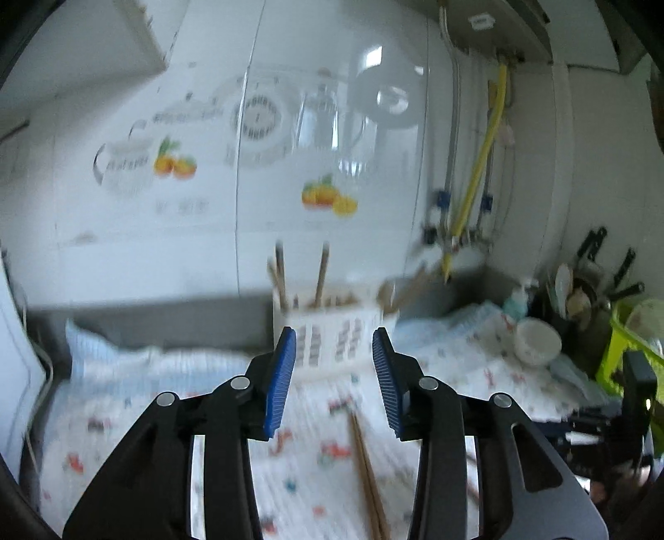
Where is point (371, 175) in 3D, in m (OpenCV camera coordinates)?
(0.063, -0.159, 0.414)

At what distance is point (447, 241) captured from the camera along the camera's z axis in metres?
0.463

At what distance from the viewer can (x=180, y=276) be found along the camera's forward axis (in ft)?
1.120

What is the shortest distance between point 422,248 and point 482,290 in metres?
0.294

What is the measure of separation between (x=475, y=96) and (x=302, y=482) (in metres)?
0.789

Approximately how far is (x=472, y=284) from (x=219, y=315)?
2.007 ft

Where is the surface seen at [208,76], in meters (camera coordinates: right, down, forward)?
(-0.176, -0.269, 0.249)

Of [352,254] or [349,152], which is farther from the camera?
[352,254]

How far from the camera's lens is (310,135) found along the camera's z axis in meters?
0.348

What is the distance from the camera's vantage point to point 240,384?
74 mm

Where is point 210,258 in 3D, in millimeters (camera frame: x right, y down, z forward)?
(-187, -16, 354)

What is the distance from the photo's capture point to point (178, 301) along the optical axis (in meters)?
0.345

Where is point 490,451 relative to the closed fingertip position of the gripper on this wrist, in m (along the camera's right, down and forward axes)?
(0.043, 0.015, -0.084)

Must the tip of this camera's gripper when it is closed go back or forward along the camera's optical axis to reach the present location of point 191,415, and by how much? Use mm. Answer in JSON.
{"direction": "back", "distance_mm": 71}

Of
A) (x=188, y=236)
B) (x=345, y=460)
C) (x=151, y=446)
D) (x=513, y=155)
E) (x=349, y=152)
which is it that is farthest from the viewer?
(x=513, y=155)

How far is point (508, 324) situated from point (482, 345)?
89 mm

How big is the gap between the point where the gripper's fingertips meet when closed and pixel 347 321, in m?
0.214

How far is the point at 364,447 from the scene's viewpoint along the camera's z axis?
26.8 cm

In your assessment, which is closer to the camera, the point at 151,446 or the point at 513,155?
the point at 151,446

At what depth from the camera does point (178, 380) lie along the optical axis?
317mm

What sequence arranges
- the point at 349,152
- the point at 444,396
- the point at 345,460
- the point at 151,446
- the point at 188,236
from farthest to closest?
the point at 349,152, the point at 188,236, the point at 345,460, the point at 444,396, the point at 151,446

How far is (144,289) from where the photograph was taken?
32.0cm

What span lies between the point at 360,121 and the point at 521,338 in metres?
0.528

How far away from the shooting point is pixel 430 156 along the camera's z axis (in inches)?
17.70

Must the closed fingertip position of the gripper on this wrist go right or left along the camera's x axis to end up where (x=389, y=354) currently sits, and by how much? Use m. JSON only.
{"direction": "right", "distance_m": 0.022}

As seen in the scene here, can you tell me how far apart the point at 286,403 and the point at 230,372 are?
10.6 centimetres

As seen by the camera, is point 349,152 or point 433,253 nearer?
point 349,152
